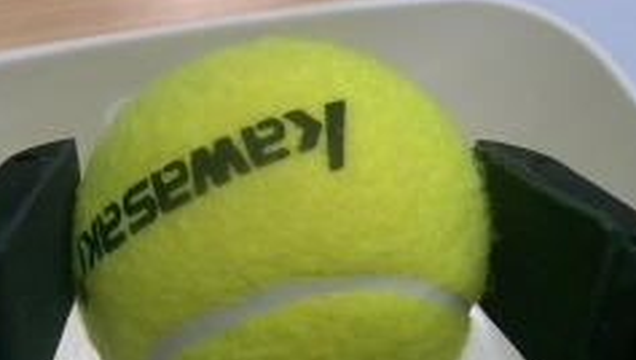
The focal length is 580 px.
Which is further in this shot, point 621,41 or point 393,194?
point 621,41

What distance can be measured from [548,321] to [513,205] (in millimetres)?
19

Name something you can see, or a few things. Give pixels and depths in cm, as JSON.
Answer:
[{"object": "bin", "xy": [594, 81], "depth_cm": 17.2}, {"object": "tennis ball", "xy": [277, 243], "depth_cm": 7.8}]

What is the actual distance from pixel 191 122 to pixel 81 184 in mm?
28

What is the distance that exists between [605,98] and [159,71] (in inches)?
4.74

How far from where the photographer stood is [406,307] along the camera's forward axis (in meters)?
0.082

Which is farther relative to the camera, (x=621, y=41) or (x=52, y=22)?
(x=621, y=41)

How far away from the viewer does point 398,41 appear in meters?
0.179

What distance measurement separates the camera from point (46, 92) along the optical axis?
0.149 m

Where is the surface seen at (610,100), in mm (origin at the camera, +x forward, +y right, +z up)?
(169, 77, 20)

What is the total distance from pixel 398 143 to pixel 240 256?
28 millimetres

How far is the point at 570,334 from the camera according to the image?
0.290ft

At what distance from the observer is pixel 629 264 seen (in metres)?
0.081

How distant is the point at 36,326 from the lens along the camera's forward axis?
80mm

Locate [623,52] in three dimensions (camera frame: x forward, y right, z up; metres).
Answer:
(0.318, 0.149, 0.062)

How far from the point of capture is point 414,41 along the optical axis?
0.181 metres

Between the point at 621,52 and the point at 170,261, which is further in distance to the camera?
the point at 621,52

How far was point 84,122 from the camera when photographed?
0.161m
